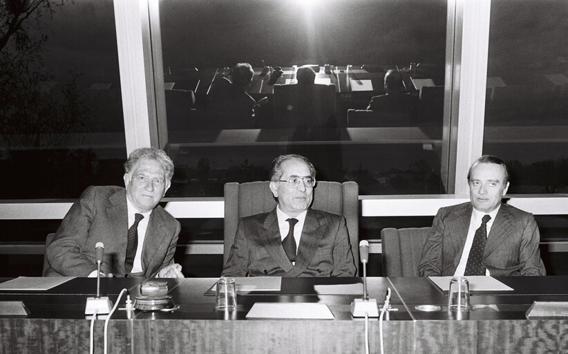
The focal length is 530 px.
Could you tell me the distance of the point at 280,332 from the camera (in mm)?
1473

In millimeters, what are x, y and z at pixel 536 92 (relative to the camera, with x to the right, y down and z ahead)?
(2676, -897, 5625)

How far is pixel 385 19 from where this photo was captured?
4.77 meters

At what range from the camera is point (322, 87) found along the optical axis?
4676mm

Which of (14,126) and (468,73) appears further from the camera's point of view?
(14,126)

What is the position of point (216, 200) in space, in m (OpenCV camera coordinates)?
(-0.49, 0.17, 3.85)

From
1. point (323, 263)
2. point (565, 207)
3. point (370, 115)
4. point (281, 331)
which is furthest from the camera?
point (370, 115)

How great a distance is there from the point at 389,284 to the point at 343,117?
3338 mm

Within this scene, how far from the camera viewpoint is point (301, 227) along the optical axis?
106 inches

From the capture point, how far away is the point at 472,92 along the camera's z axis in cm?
380

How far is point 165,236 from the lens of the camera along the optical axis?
2701 millimetres

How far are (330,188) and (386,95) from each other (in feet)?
8.60

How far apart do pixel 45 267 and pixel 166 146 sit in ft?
5.59

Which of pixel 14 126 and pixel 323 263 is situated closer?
pixel 323 263

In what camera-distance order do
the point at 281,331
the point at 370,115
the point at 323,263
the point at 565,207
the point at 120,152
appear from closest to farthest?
the point at 281,331, the point at 323,263, the point at 565,207, the point at 120,152, the point at 370,115

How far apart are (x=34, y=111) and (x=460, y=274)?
3.93 metres

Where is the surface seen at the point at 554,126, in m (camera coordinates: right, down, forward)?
(3.64, -0.68, 7.14)

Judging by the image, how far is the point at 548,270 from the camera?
3764mm

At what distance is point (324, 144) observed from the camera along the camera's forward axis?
16.8ft

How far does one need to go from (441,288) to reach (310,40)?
313cm

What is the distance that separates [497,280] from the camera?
6.68ft

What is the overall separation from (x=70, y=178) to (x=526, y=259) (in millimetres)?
4427

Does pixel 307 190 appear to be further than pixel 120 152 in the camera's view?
No
